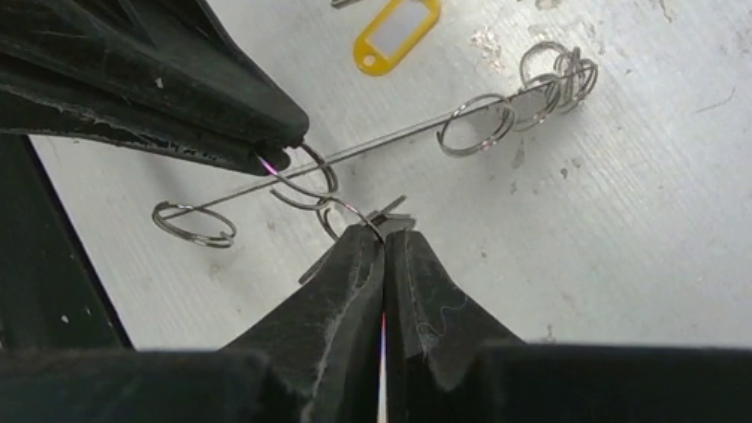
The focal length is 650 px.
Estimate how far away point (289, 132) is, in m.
0.137
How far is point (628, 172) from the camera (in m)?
0.277
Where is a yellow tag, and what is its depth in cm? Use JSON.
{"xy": [376, 62], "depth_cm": 30.5}
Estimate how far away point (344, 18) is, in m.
0.311
